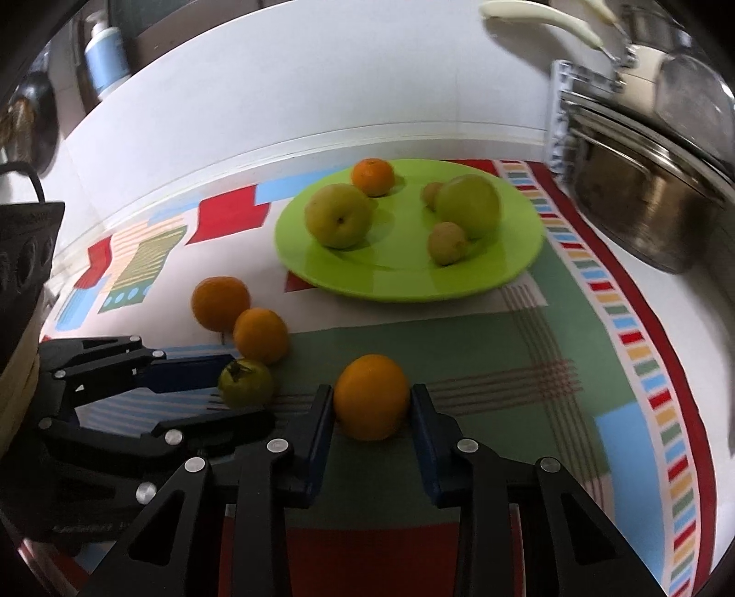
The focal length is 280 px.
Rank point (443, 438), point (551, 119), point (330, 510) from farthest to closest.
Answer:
1. point (551, 119)
2. point (330, 510)
3. point (443, 438)

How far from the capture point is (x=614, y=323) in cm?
14.2

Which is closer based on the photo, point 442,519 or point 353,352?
point 442,519

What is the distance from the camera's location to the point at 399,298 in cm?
15.3

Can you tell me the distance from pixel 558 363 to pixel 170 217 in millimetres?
452

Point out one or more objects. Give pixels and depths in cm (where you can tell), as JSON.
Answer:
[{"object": "green plate", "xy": [404, 285], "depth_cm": 16.3}, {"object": "green persimmon", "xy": [245, 382], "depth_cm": 12.2}, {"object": "soap bottle", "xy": [106, 46]}, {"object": "white tiled wall", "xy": [275, 92], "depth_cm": 23.4}]

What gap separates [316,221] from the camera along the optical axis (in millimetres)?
187

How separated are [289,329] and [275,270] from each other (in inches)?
2.59

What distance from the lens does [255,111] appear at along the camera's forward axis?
0.25 m

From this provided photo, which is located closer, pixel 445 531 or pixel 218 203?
pixel 445 531

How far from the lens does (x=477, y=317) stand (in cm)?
16.1

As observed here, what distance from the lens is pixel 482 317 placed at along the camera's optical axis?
0.16 metres

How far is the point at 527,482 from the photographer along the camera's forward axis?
6.1 cm

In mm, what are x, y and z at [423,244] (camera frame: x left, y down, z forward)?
(-39, -54, 204)

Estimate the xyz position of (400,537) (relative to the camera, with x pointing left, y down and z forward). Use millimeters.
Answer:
(-12, 93, 91)

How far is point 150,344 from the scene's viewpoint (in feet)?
0.59

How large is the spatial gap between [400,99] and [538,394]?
322mm

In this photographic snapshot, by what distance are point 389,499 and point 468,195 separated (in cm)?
18.7
